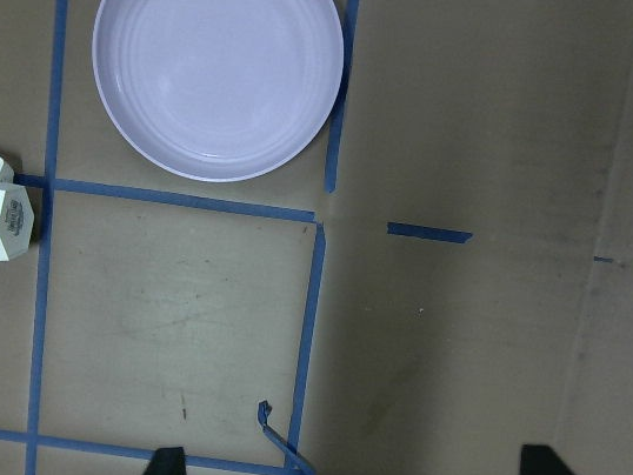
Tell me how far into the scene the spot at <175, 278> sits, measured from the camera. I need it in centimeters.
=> 48.0
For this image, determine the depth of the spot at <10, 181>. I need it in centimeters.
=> 46.1
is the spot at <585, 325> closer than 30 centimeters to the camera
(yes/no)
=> no
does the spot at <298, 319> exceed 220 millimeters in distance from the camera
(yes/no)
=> yes
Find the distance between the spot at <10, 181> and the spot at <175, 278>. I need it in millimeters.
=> 160
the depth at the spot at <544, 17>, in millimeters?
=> 447
